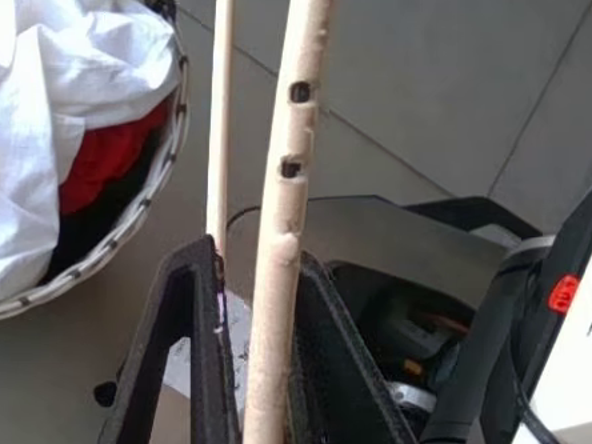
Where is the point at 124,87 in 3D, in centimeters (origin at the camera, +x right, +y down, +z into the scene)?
(-12.6, -9.8, 63.4)

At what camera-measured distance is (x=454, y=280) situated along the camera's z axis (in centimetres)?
82.8

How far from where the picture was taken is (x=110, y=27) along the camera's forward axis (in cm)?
64.0

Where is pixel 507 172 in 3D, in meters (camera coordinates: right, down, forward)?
(0.270, -0.062, 1.209)

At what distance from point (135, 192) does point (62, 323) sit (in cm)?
30.9

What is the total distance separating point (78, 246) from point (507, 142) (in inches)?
28.46

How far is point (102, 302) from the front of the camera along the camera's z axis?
0.959 meters

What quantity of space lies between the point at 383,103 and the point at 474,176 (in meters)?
0.151

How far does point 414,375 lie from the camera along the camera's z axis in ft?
2.728

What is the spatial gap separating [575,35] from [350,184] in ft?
1.444

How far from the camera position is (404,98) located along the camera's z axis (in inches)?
46.92

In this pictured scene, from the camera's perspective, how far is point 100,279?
96.9 cm

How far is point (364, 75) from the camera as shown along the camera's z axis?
118.3 centimetres

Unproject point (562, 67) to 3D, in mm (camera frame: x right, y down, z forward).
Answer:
(361, -211, 1303)

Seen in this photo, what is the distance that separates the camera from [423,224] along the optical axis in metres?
0.861

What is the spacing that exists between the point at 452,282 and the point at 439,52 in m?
0.500

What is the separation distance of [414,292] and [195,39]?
1.586ft

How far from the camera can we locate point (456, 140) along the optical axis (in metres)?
1.197
